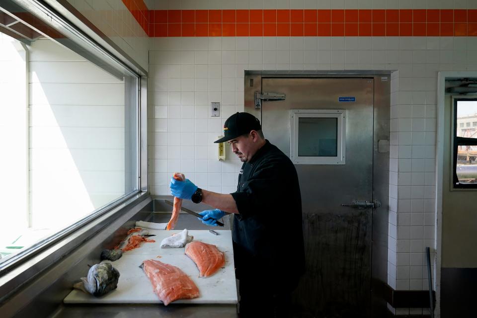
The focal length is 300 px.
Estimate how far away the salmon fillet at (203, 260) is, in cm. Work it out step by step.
Edges: (193, 240), (215, 273)
True span ≈ 22.4 cm
Span in the image = √((215 − 193)² + (273 − 240)²) = 40 px
Distance = focal length × true span / span in the image = 300 × 22.4 / 40 = 168.0 cm
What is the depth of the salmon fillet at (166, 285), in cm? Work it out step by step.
Edges: (140, 265), (199, 296)
True span ≈ 30.5 cm
Span in the image = √((199 − 140)² + (296 − 265)²) = 67 px
Distance = focal length × true span / span in the image = 300 × 30.5 / 67 = 136.6 cm
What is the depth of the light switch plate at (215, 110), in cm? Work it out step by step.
Edges: (215, 102), (215, 117)
True span ≈ 15.3 cm
Span in the image = 117 − 102 = 15 px
Distance = focal length × true span / span in the image = 300 × 15.3 / 15 = 306.0 cm
